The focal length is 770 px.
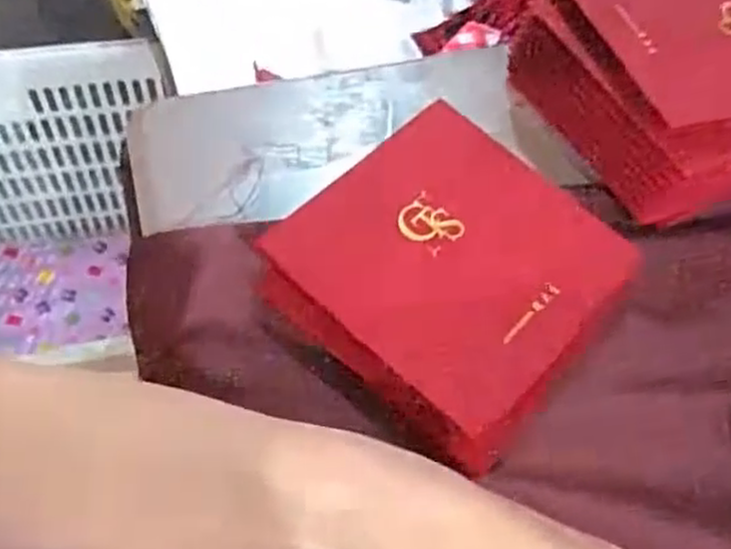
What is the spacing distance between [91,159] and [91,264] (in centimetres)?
21.8

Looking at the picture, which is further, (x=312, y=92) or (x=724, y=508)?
(x=312, y=92)

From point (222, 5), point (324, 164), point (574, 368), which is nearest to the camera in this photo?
point (574, 368)

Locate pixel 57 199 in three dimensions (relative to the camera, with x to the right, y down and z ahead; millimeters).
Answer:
(-484, -118, 1202)

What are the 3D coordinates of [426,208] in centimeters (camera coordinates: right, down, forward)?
(3.0, -3.3, 38.3)

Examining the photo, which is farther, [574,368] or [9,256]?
[9,256]

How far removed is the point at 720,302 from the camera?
38.9 cm

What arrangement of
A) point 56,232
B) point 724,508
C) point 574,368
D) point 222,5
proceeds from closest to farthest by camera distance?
point 724,508 < point 574,368 < point 222,5 < point 56,232

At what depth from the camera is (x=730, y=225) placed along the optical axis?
412 millimetres

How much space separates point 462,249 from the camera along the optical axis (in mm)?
379

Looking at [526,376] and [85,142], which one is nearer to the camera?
[526,376]

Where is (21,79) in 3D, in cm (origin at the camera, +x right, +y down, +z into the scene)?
(-45.4, -25.7, 100.9)

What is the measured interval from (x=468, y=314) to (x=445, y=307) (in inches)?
0.44

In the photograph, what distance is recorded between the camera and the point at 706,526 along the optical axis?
1.077 ft

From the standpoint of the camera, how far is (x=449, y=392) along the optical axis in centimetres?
35.8

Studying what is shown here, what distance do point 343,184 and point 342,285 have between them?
0.172 ft

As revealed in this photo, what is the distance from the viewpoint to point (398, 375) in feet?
1.187

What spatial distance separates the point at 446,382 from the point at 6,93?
0.893m

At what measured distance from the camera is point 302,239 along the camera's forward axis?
1.221 feet

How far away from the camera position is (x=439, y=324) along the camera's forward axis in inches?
14.30

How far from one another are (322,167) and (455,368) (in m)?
0.141

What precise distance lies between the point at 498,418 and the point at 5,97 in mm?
922

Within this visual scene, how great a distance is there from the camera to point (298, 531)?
0.825 ft
